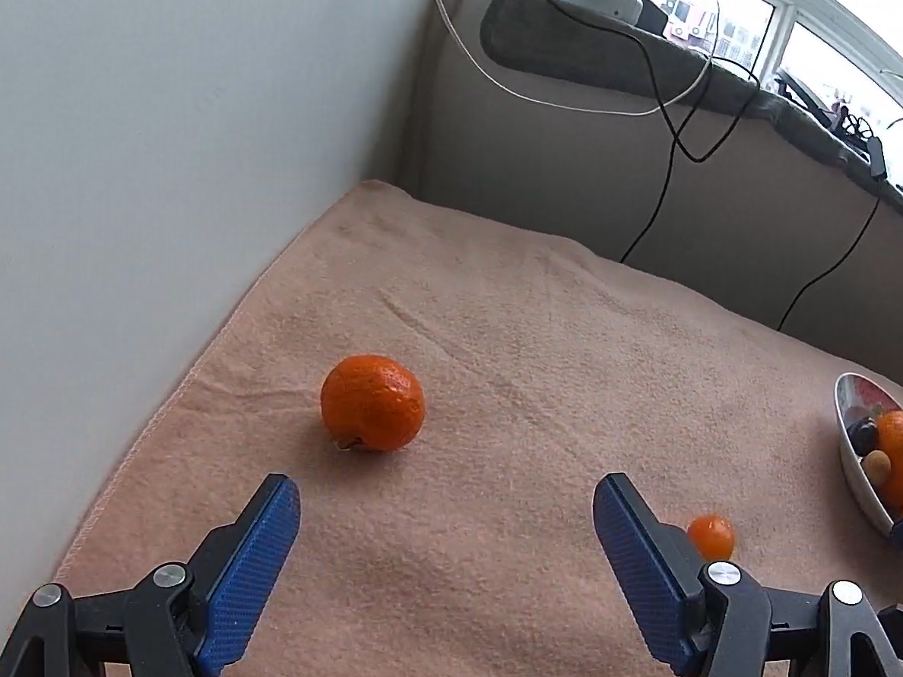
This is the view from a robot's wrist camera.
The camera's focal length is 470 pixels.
[request] Direction in the image for moving the cloth near (446,668) to the large orange mandarin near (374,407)? Answer up or down.
[reply] up
[request] Given a 10cm finger opening, is the large orange mandarin too wide? Answer yes or no.
[reply] no
